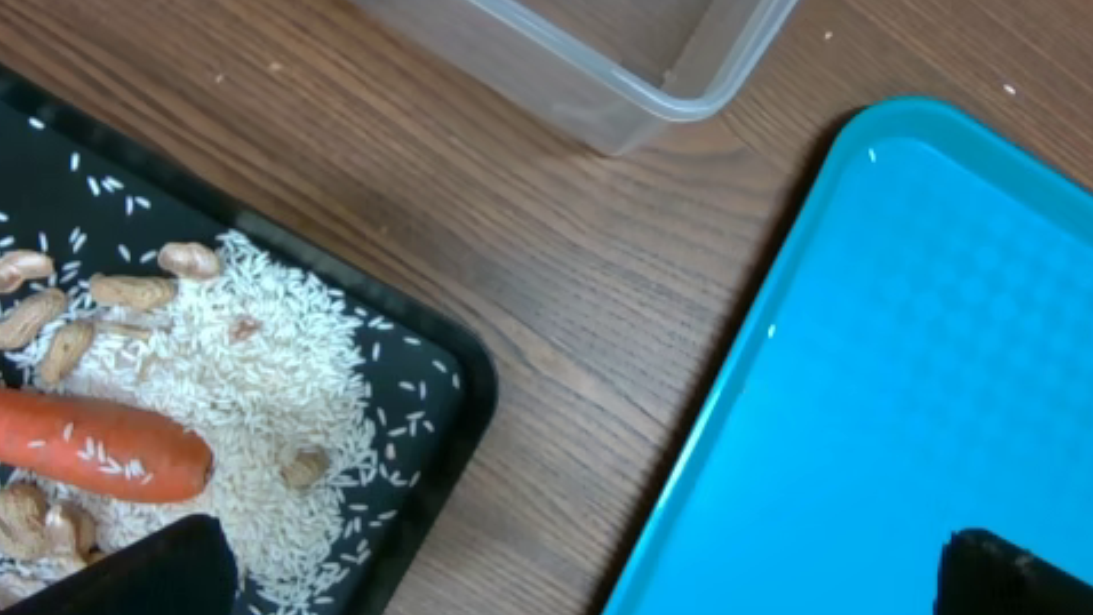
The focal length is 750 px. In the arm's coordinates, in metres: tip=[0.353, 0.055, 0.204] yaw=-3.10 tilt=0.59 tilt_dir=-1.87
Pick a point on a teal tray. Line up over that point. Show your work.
Teal tray: pixel (1004, 373)
Spot straight below the gripper: (474, 426)
Offset right in the picture ≈ 0.249 m
Offset up in the picture ≈ 0.022 m
Picture right, in the arm's axes = (cos(yaw), sin(yaw)) = (cos(-3.10), sin(-3.10)) = (-0.999, -0.042)
Picture up, in the arm's axes = (-sin(yaw), cos(yaw)) = (0.042, -0.999)
Move = offset right × picture right + offset up × picture up = 0.249 × (-0.999, -0.042) + 0.022 × (0.042, -0.999) = (-0.248, -0.032) m
Target = tip + move = (0.353, 0.055) + (-0.248, -0.032) = (0.105, 0.023) m
Distance to move = √((-0.248)² + (-0.032)²) = 0.250 m
Lined up before moving (within 0.02 m)? 0.250 ≥ 0.02, so no
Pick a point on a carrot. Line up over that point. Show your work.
Carrot: pixel (8, 426)
Spot straight below the gripper: (474, 426)
Offset right in the picture ≈ -0.159 m
Offset up in the picture ≈ 0.003 m
Picture right, in the arm's axes = (cos(yaw), sin(yaw)) = (cos(-3.10), sin(-3.10)) = (-0.999, -0.042)
Picture up, in the arm's axes = (-sin(yaw), cos(yaw)) = (0.042, -0.999)
Move = offset right × picture right + offset up × picture up = -0.159 × (-0.999, -0.042) + 0.003 × (0.042, -0.999) = (0.159, 0.004) m
Target = tip + move = (0.353, 0.055) + (0.159, 0.004) = (0.512, 0.059) m
Distance to move = √(0.159² + 0.004²) = 0.159 m
Lined up before moving (within 0.02 m)? 0.159 ≥ 0.02, so no
